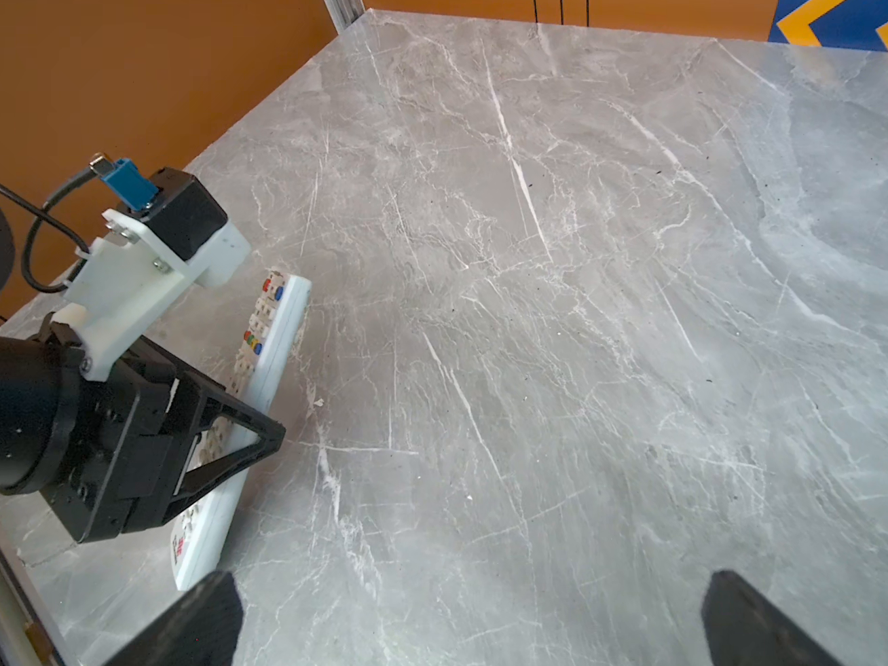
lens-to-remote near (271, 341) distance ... 26.4 centimeters
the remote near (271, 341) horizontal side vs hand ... left
